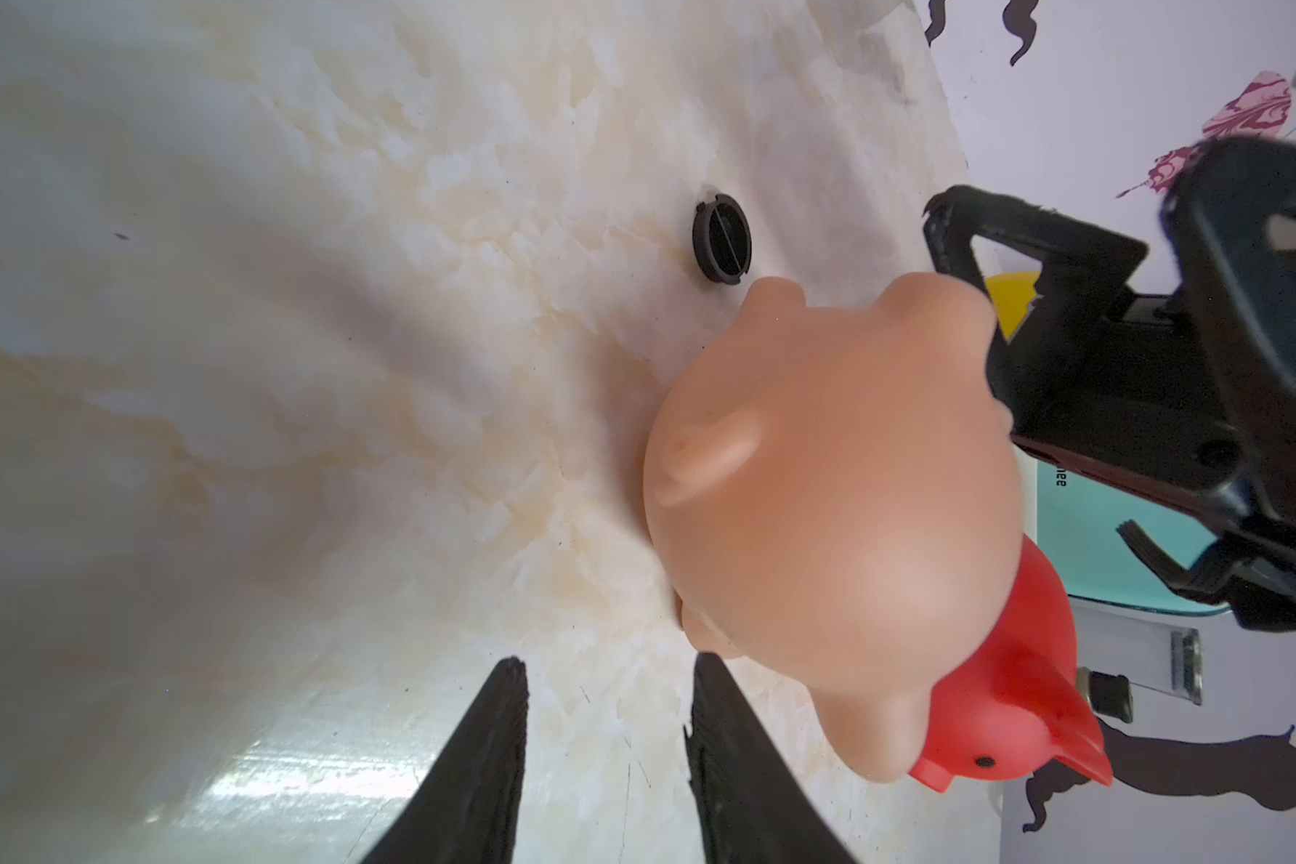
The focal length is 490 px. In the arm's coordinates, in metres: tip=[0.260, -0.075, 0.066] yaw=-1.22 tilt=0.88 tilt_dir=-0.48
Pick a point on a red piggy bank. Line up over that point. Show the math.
Red piggy bank: at (1007, 713)
Spot straight below the gripper: (477, 618)
Offset right in the image ~ 0.183 m
Offset up in the image ~ -0.054 m
Image right, in the arm's axes = (cos(yaw), sin(yaw)) = (cos(-1.22), sin(-1.22)) = (0.344, -0.939)
Image up, in the arm's axes = (-sin(yaw), cos(yaw)) = (0.939, 0.344)
Move = offset right * image right + offset up * image up = 0.183 * (0.344, -0.939) + (-0.054) * (0.939, 0.344) = (0.012, -0.190) m
Target = tip + move = (0.260, -0.075) + (0.012, -0.190) = (0.272, -0.265) m
Length of the move = sqrt(0.012**2 + (-0.190)**2) = 0.190 m
Lined up to begin with (within 0.02 m)? 0.190 >= 0.02, so no
